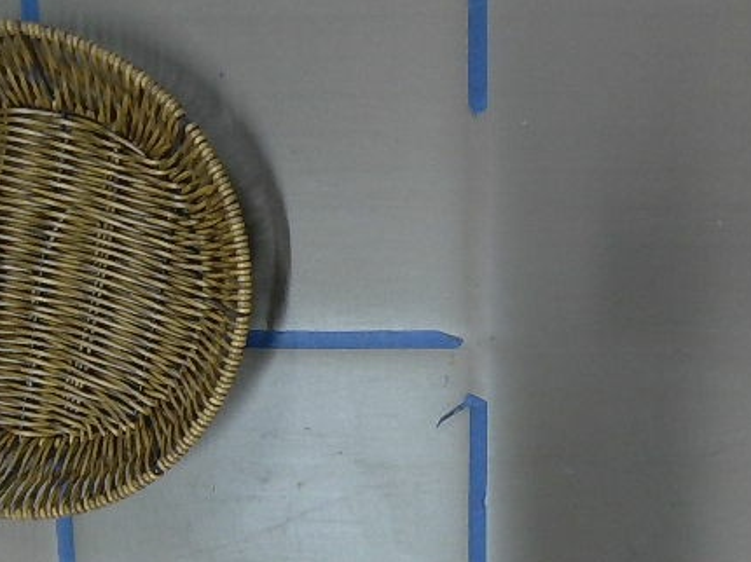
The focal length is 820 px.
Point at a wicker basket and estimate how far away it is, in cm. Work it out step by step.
Position in the image: (89, 205)
Edge pixels: (80, 41), (80, 510)
Apparent size = 510 - 41 = 469 px
Real size ≈ 23.6 cm
Depth = focal length * real size / apparent size = 820 * 23.6 / 469 = 41.3 cm
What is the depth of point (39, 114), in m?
0.42
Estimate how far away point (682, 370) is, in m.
0.44
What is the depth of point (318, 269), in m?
0.44
